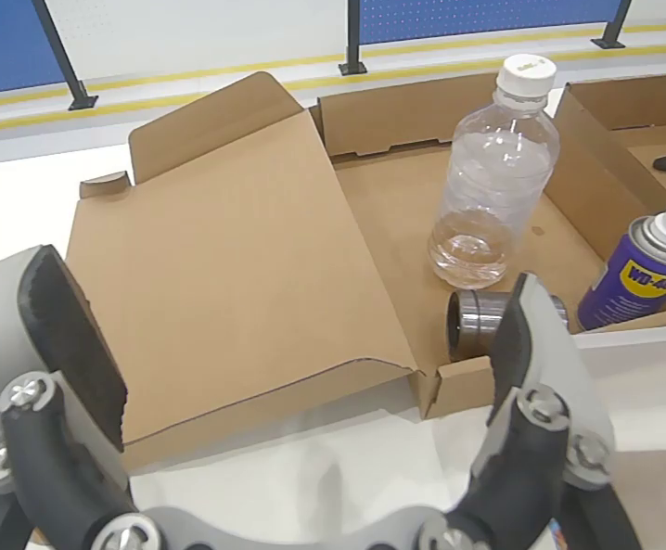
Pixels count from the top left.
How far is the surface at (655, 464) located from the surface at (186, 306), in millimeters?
Around 333 mm.
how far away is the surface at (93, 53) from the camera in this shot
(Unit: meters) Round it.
Its depth is about 2.02 m.
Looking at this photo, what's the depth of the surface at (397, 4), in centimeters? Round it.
That's 212 cm.
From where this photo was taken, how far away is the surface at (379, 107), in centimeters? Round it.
47 cm, roughly.
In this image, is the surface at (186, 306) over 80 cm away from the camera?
No
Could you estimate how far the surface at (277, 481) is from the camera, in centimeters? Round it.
It's 29 cm away.
